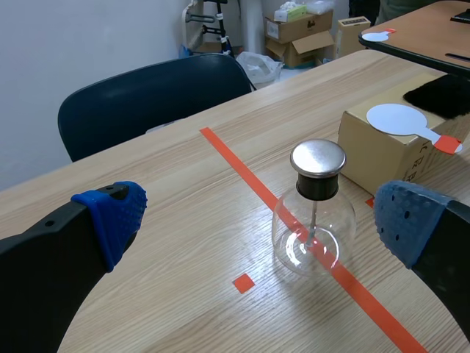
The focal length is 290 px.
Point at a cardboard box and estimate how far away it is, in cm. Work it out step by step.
Position in the image: (301, 51)
Opposite edges: (299, 39), (302, 64)
Apparent span = sqrt((302 - 299)^2 + (64 - 39)^2) = 25 px
Real span: about 18.2 cm
Distance = focal length * real span / apparent span = 290 * 18.2 / 25 = 211.1 cm
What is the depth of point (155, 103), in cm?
63.0
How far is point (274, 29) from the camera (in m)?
2.142
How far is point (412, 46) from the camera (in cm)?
72.9
